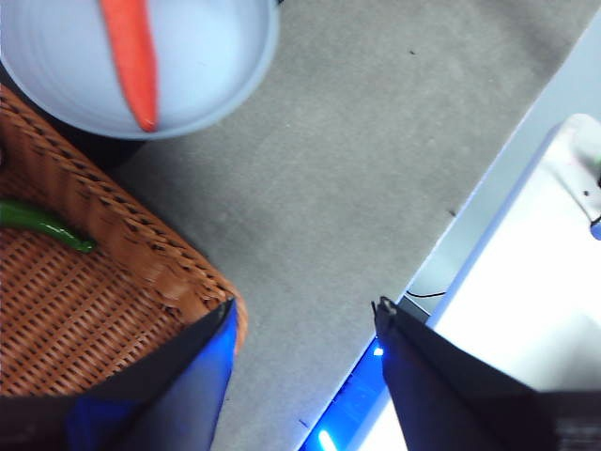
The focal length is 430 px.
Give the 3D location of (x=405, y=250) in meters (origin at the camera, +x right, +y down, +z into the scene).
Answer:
(0.086, 0.021, 0.374)

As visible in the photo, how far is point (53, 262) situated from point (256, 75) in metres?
0.22

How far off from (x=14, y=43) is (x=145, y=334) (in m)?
0.24

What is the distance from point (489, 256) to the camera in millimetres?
382

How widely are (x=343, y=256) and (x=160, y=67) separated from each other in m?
0.23

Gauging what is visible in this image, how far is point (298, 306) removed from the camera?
348 millimetres

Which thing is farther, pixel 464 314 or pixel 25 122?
pixel 464 314

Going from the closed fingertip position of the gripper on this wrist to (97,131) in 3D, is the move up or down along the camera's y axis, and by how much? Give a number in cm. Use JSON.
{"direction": "up", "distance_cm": 9.5}

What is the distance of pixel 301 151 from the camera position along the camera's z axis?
376 millimetres

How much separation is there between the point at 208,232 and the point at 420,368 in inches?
11.02

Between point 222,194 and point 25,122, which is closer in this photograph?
point 25,122

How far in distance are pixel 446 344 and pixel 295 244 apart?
0.887 feet

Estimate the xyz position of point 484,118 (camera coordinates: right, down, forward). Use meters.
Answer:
(0.173, -0.105, 0.420)

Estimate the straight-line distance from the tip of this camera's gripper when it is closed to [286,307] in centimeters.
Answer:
21.7

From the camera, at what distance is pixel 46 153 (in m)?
0.28

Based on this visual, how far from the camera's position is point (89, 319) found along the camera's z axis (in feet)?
1.02

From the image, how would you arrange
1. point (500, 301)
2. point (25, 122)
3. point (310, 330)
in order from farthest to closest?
point (500, 301) → point (310, 330) → point (25, 122)

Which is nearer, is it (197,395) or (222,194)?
(197,395)

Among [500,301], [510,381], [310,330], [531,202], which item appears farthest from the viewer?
[531,202]

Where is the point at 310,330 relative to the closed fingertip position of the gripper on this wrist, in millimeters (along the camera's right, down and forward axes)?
(2, 58, 213)

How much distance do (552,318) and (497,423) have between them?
38.6 cm

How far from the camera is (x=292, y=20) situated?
40.4 cm

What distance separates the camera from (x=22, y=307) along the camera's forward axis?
30.3cm

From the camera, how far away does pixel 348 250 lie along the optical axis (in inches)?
14.37

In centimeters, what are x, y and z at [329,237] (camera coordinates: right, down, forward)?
(1.8, 1.0, 36.4)

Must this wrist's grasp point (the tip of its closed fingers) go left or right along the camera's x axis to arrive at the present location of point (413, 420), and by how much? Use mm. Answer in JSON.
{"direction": "right", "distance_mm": 19}

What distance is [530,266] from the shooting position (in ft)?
1.27
